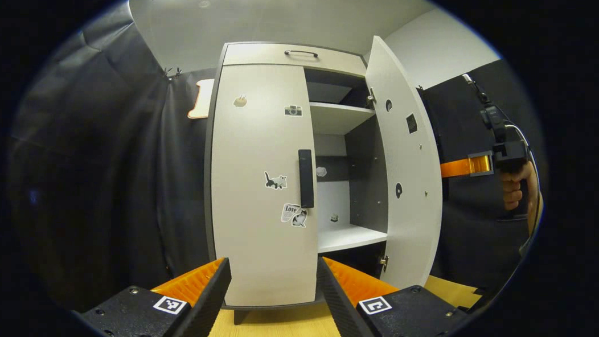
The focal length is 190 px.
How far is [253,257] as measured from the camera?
1.233 ft

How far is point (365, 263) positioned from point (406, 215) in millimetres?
305

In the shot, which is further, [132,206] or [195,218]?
[195,218]

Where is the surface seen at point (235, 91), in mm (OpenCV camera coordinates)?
(-166, -243, 435)

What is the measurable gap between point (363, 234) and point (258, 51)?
0.775 m

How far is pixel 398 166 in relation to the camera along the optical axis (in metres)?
0.457

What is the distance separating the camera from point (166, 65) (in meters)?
0.799

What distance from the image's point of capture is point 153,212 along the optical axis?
67.0cm

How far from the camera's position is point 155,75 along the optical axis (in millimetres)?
621

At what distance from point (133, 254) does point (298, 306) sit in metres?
0.706

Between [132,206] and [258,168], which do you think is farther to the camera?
[132,206]

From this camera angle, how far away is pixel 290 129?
1.467 ft

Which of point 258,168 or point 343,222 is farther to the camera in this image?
point 343,222

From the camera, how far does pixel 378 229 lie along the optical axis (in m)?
0.550

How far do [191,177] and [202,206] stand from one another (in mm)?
172

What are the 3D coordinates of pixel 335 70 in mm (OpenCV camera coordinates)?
(132, -377, 529)

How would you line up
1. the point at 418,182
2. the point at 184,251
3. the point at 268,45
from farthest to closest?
the point at 184,251 > the point at 268,45 > the point at 418,182

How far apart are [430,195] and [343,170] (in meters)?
0.473

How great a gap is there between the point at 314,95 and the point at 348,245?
2.161ft

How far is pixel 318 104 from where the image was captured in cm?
51.4

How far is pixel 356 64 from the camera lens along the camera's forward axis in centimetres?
55.7

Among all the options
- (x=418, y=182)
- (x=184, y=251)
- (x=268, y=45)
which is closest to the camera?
(x=418, y=182)

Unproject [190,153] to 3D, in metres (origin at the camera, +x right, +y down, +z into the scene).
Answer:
(-0.539, -0.092, 0.790)
